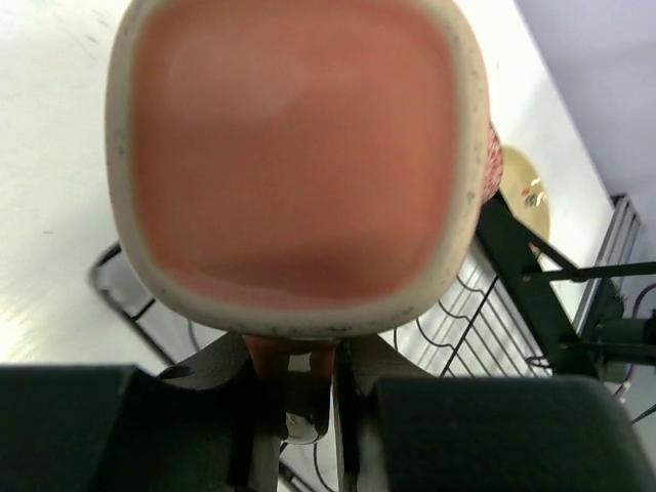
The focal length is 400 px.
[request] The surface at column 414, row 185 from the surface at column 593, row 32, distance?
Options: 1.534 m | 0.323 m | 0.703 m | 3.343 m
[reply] 0.703 m
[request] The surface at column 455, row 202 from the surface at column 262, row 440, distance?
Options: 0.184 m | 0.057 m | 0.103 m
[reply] 0.057 m
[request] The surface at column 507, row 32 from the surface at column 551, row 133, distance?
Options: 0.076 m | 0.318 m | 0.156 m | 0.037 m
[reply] 0.156 m
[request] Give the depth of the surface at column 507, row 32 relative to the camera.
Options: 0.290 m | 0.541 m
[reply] 0.541 m
